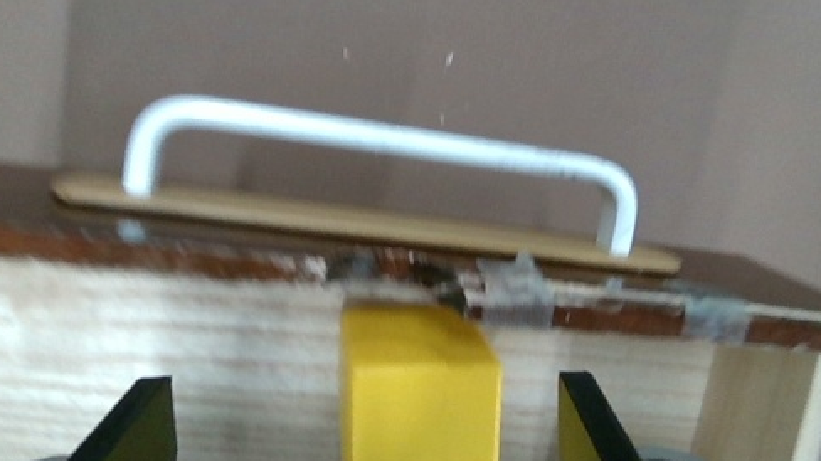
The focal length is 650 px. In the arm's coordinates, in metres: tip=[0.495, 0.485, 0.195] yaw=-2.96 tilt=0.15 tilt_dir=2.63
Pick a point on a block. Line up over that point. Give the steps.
Block: at (421, 406)
Where the gripper would land: (345, 185)
Error right in the image ~ 0.017 m
Error up in the image ~ -0.023 m
Image right, in the arm's axes = (cos(yaw), sin(yaw)) = (cos(-2.96), sin(-2.96)) = (-0.984, -0.181)
Image up, in the arm's axes = (-sin(yaw), cos(yaw)) = (0.181, -0.984)
Move = error right * image right + error up * image up = 0.017 * (-0.984, -0.181) + (-0.023) * (0.181, -0.984) = (-0.021, 0.020) m
New position = tip + move = (0.495, 0.485) + (-0.021, 0.020) = (0.474, 0.505) m
Length of the move = sqrt((-0.021)**2 + 0.020**2) = 0.029 m
Lined up before the move (within 0.02 m)? 0.029 >= 0.02, so no
